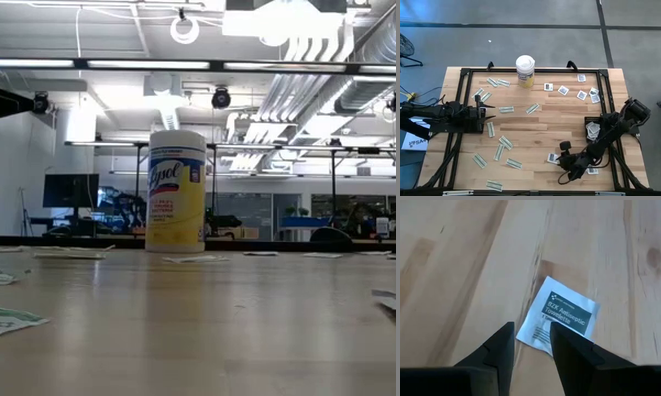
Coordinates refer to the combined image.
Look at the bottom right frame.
Looking at this photo, what's the depth of the white antiseptic towelette packet at pixel (561, 315)? Give it in centimeters.
Answer: Approximately 13.5 centimeters.
What's the as-the-crow-flies distance from the white antiseptic towelette packet at pixel (561, 315) to the spot at (581, 247)? Give it in centimeters.
Answer: Around 7.2 centimeters.
What's the camera depth reading for the spot at (525, 291)? Give it in centimeters.
Answer: 13.9 centimeters, roughly.
